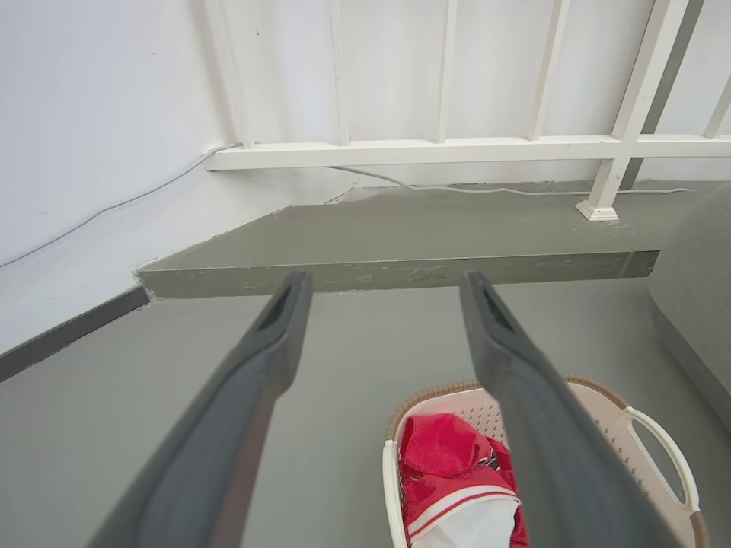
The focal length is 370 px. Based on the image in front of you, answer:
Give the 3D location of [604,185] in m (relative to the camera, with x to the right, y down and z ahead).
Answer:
(0.528, -0.196, 0.797)

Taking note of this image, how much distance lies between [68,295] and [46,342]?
96mm

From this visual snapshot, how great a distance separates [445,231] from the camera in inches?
32.17

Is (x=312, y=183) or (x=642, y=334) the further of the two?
(x=312, y=183)

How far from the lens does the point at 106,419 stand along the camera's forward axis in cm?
57.5

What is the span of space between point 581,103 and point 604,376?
699 mm

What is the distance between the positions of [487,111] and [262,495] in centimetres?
93.8

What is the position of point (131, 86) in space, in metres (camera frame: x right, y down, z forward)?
(-0.377, -0.303, 0.584)

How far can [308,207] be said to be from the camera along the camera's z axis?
924 mm

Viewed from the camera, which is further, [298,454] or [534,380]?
[298,454]

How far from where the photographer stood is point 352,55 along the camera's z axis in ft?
2.725

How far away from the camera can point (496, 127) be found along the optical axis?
95.0 cm

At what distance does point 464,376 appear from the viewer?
0.610 meters

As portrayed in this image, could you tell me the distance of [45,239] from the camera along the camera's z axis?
1.962 ft

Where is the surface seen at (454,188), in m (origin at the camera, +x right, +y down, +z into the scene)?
(0.236, -0.229, 0.980)

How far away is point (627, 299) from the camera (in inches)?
28.75

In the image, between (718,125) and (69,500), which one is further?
(718,125)

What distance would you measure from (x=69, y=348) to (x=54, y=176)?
321 millimetres

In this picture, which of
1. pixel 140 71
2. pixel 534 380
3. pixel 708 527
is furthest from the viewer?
pixel 140 71

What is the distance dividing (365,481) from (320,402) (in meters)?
0.137

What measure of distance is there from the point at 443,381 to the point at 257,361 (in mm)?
566

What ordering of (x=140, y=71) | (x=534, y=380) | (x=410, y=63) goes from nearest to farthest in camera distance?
(x=534, y=380)
(x=140, y=71)
(x=410, y=63)

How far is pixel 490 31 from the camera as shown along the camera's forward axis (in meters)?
0.811
